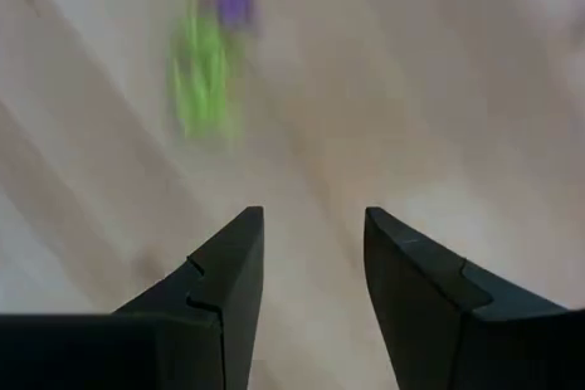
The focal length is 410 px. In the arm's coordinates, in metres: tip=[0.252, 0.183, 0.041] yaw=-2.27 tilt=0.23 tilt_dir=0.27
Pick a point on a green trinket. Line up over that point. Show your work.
Green trinket: at (201, 81)
Where the gripper would land: (336, 185)
Gap right in the image ~ -0.046 m
Gap up in the image ~ 0.038 m
Image right, in the arm's axes = (cos(yaw), sin(yaw)) = (cos(-2.27), sin(-2.27)) = (-0.644, -0.765)
Image up, in the arm's axes = (-sin(yaw), cos(yaw)) = (0.765, -0.644)
Move = gap right * image right + gap up * image up = -0.046 * (-0.644, -0.765) + 0.038 * (0.765, -0.644) = (0.059, 0.011) m
Target = tip + move = (0.252, 0.183) + (0.059, 0.011) = (0.311, 0.194) m
Distance to move = sqrt(0.059**2 + 0.011**2) = 0.060 m
Lined up before moving (within 0.02 m)? 0.060 >= 0.02, so no
